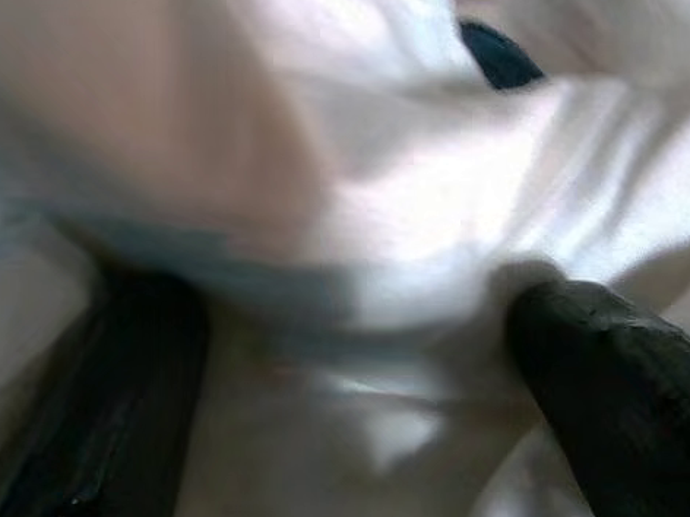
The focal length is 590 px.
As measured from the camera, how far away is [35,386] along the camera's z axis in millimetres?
75

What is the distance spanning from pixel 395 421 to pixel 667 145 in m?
0.07

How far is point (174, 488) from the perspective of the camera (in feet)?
0.24

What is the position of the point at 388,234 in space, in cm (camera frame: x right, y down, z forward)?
(0.6, -0.3, 7.8)

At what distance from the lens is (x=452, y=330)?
0.307 feet

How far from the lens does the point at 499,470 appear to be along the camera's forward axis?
88mm

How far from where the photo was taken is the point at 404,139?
0.08 m

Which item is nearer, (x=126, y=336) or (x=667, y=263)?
(x=126, y=336)

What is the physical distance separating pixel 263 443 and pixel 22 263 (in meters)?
0.04

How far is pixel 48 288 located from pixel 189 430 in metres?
0.03

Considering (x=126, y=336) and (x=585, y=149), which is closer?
(x=126, y=336)

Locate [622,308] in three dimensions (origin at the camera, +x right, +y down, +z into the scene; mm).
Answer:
(38, 7, 82)

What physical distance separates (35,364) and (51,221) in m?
0.02

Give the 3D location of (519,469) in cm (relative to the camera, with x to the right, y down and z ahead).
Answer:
(2.6, 3.2, 8.9)

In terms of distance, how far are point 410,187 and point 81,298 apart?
4.7cm

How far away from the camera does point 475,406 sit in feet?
0.33

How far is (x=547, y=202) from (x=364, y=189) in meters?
0.04

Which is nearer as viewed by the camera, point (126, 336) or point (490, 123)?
point (126, 336)

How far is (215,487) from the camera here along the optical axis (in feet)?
0.28

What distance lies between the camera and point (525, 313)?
0.308ft

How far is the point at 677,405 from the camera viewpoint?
0.07 meters
